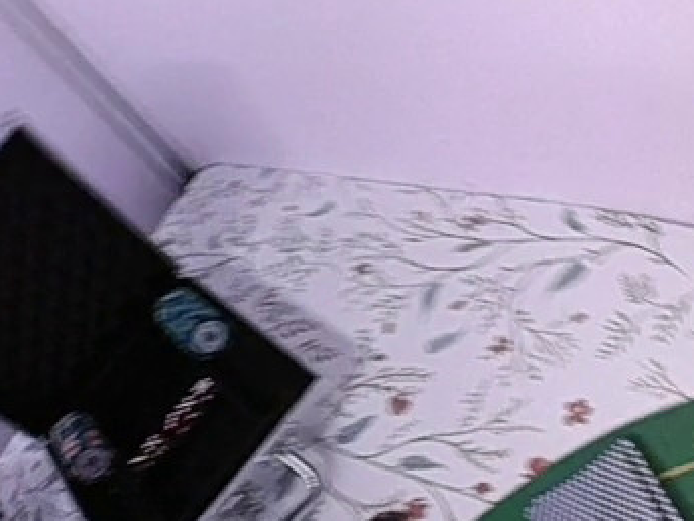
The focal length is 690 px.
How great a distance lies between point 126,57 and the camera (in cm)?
63.4

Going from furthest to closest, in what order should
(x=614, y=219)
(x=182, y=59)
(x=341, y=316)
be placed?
1. (x=182, y=59)
2. (x=341, y=316)
3. (x=614, y=219)

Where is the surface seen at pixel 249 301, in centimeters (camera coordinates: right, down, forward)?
(-8.2, 3.5, 57.2)

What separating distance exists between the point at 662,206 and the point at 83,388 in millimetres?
472

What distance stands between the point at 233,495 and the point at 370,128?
289 mm

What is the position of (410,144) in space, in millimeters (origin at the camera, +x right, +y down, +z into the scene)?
(48, -87, 511)

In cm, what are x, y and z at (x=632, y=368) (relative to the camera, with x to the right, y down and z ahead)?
(16.3, 5.9, 36.6)

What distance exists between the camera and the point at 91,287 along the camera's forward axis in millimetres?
531

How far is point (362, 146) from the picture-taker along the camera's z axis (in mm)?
551

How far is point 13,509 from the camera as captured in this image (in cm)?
56.2

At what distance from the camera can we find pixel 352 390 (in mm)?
460

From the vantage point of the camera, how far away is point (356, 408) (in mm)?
450

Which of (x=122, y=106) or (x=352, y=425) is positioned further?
(x=122, y=106)

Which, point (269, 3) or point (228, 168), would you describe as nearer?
point (269, 3)

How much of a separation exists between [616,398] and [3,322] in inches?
17.29

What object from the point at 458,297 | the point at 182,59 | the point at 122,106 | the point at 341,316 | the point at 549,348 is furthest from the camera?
the point at 122,106

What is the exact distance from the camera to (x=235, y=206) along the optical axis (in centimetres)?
66.7

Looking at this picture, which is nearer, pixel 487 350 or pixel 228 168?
pixel 487 350

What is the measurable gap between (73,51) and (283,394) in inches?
17.66

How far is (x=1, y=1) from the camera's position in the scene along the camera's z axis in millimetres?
599

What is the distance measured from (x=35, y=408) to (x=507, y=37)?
465 millimetres

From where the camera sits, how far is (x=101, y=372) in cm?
55.5

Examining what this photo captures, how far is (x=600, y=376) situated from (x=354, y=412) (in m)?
0.162
